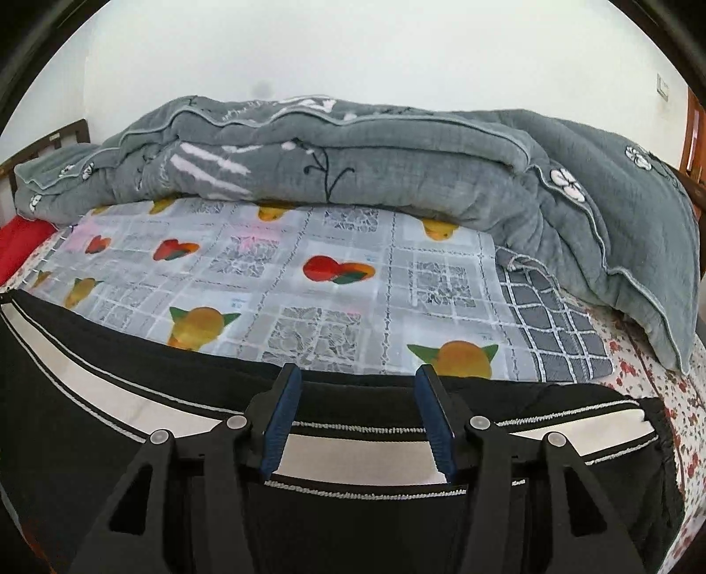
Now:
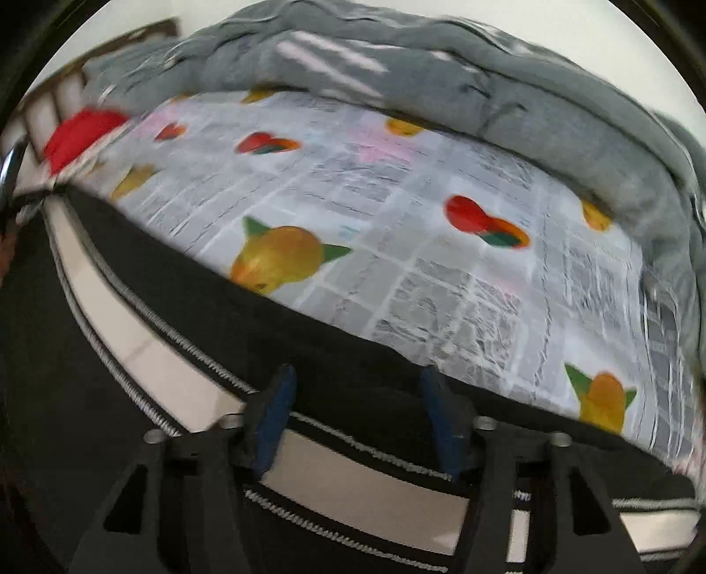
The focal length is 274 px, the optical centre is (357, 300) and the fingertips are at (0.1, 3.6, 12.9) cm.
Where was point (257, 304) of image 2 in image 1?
[191, 356]
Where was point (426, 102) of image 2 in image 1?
[282, 189]
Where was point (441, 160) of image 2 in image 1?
[301, 231]
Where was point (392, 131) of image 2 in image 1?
[262, 219]
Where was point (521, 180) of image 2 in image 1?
[368, 226]
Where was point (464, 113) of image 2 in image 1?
[311, 189]
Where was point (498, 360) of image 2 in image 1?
[348, 355]
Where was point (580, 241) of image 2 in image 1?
[427, 254]
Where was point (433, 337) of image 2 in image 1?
[300, 353]
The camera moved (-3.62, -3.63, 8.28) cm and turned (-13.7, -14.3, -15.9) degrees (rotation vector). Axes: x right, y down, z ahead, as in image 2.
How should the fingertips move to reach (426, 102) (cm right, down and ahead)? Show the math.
Match in image 1: (282, 189)
Lens distortion: too large to triangulate
Depth: about 22.3 cm
Right of the camera: about 7.1 cm
Down from the camera: about -20.6 cm
From the fingertips = (right, down, depth) - fingertips = (7.1, -20.6, 22.3) - (0.1, 3.6, 12.9) = (7.0, -24.2, 9.4) cm
If I closed now, would that point be between the fingertips? no
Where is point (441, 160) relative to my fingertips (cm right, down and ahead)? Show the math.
Match in image 1: (301, 231)
Lens distortion: too large to triangulate
Depth: about 24.1 cm
Right of the camera: about 8.5 cm
Down from the camera: about -14.2 cm
From the fingertips = (right, down, depth) - fingertips = (8.5, -14.2, 24.1) - (0.1, 3.6, 12.9) = (8.4, -17.8, 11.2) cm
If I closed now, would that point be between the fingertips? no
